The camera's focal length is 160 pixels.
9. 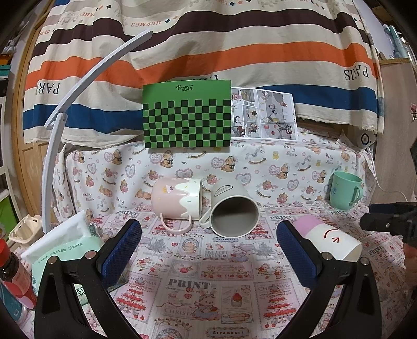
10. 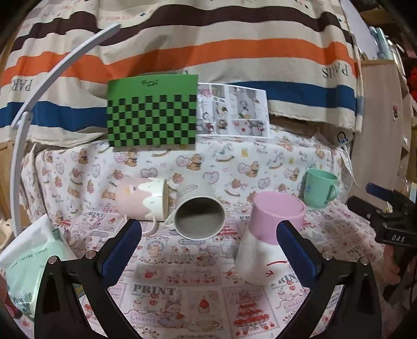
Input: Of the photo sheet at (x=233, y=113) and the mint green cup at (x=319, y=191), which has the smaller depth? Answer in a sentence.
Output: I'd say the mint green cup.
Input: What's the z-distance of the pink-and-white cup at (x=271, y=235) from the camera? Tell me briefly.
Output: 146 mm or so.
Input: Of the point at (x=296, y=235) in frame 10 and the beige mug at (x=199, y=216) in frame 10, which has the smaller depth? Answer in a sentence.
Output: The point at (x=296, y=235) in frame 10 is the nearer one.
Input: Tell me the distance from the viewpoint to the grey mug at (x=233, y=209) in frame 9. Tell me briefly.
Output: 324 mm, roughly.
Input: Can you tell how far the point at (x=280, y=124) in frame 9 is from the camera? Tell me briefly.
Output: About 417 mm.
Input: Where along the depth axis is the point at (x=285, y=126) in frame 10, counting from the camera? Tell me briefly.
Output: Depth: 464 mm.
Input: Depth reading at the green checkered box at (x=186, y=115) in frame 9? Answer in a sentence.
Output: I'd estimate 287 mm.
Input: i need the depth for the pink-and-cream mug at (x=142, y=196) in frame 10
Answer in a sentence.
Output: I'd say 255 mm.
